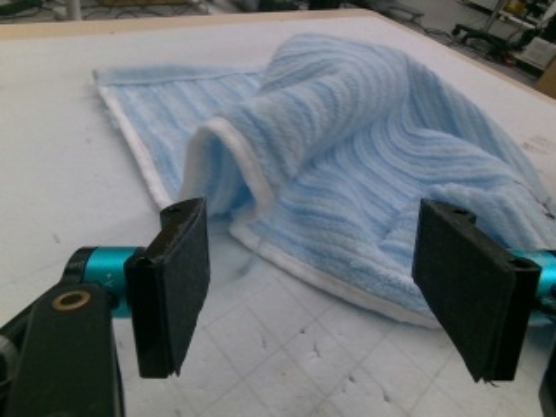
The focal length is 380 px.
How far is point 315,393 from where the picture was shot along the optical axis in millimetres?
134

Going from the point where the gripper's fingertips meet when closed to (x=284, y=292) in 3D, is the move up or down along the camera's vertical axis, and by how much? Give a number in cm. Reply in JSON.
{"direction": "down", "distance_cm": 3.0}

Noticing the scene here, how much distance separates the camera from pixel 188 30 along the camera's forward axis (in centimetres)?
35.9

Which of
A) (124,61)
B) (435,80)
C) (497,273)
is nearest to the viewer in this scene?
(497,273)

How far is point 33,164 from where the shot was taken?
0.184m

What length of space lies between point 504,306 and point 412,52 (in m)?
0.482

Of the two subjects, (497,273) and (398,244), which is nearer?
(497,273)

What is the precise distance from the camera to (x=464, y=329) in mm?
78

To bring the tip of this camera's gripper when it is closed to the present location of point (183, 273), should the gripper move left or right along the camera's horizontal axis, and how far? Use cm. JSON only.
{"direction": "left", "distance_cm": 2.9}

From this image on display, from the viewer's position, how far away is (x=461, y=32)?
310.1 cm

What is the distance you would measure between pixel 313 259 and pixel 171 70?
0.189 meters

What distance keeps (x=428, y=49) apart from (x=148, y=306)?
0.549m

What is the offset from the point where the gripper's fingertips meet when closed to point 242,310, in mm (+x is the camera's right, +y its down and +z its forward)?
(-24, 35, 39)

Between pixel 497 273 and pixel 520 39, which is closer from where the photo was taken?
pixel 497 273

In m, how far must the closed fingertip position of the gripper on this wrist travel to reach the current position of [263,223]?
0.075

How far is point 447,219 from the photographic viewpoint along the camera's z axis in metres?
0.087

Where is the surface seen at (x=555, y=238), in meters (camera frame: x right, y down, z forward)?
(0.139, 0.015, 0.188)

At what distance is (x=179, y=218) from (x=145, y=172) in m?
0.119

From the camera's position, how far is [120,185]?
0.187 meters

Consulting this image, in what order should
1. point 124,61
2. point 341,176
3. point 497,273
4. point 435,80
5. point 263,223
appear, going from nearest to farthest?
point 497,273 → point 263,223 → point 341,176 → point 435,80 → point 124,61

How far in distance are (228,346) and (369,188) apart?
0.122 meters

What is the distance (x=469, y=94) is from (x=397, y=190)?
0.872ft

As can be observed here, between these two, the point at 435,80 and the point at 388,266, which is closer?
the point at 388,266

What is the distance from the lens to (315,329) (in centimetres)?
15.2

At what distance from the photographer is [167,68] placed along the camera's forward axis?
277mm

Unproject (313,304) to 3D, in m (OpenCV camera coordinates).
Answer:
(0.015, 0.041, 0.161)

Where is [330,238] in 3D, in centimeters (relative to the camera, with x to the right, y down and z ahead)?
(2.5, 1.5, 18.1)
